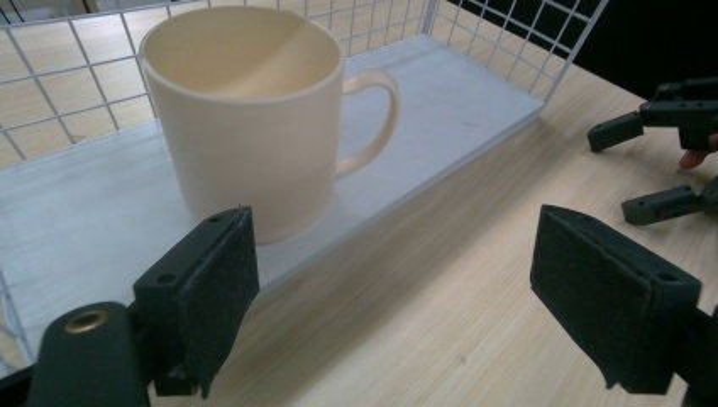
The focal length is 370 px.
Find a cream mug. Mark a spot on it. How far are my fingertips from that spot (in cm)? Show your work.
Where the fingertips would meet: pixel (390, 228), depth ≈ 11.4 cm
Cream mug: pixel (243, 63), depth ≈ 19.4 cm
Forward = object depth - fingertip depth = 19.4 - 11.4 = 8.0 cm
Right of the fingertips ≈ -7.1 cm
Down from the fingertips ≈ -8.1 cm
Distance = √(forward² + right² + down²) = √(8.0² + (-7.1)² + (-8.1)²) = 13.4 cm
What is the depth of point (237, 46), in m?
0.19
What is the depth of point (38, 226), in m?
0.19
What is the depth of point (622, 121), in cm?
30.1
